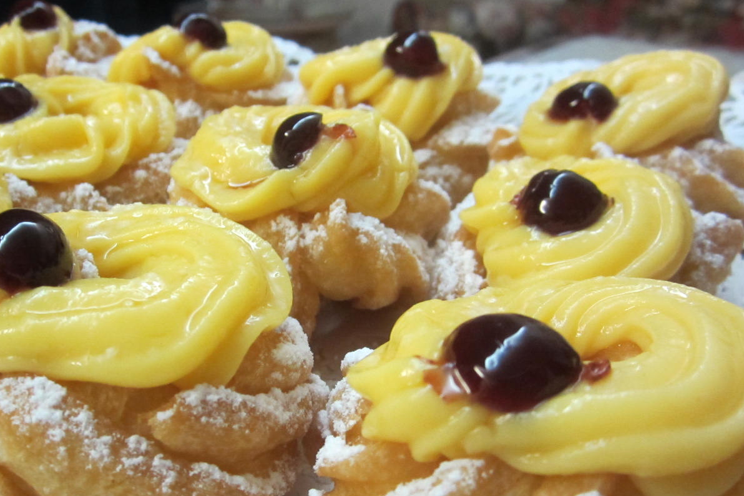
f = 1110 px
measured distance the cream filled pastry at (95, 377) to the yellow pastry cream swirl at (611, 418): 7.6cm
d(the spot at (60, 474), the glossy cherry on cream at (510, 361)): 7.0cm
the glossy cherry on cream at (510, 361) depth from viewpoint: 15.4cm
depth to the yellow pastry cream swirl at (611, 418): 15.3cm
distance from camera to the spot at (557, 196): 21.3cm
depth to the cream filled pastry at (95, 377): 17.0cm
